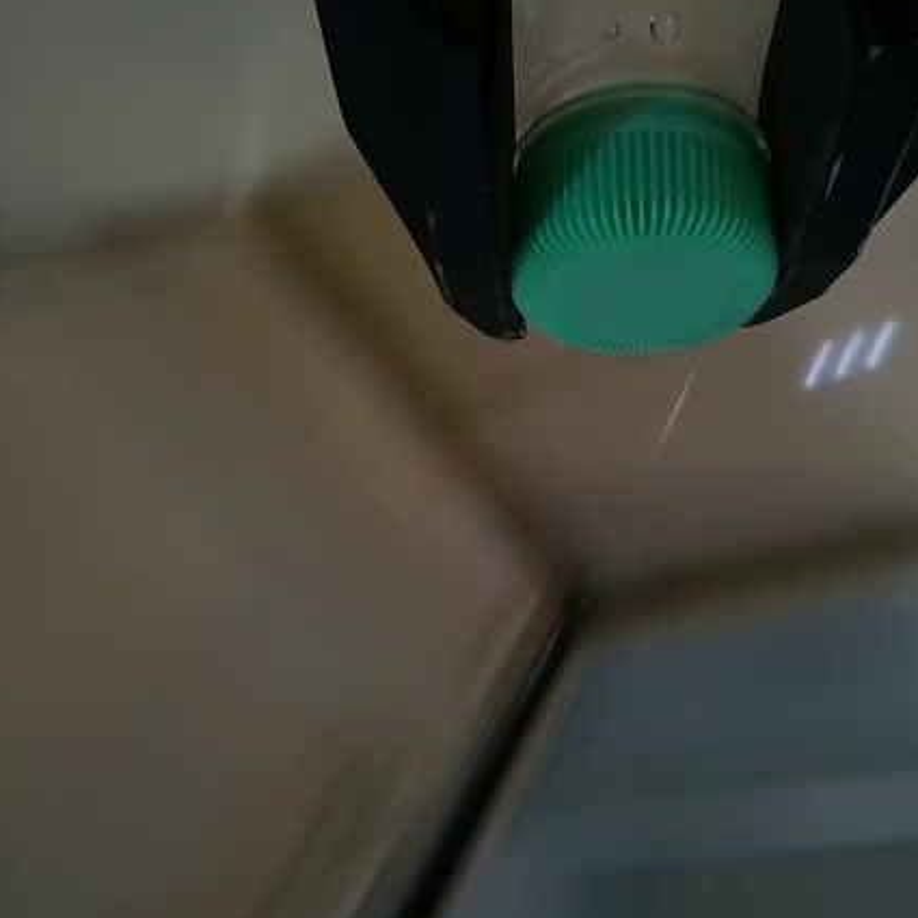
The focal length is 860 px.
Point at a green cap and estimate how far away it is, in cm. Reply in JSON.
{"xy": [644, 232], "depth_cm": 8.0}
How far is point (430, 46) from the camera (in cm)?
6.4
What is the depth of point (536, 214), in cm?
8.2
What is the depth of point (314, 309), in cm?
87.6
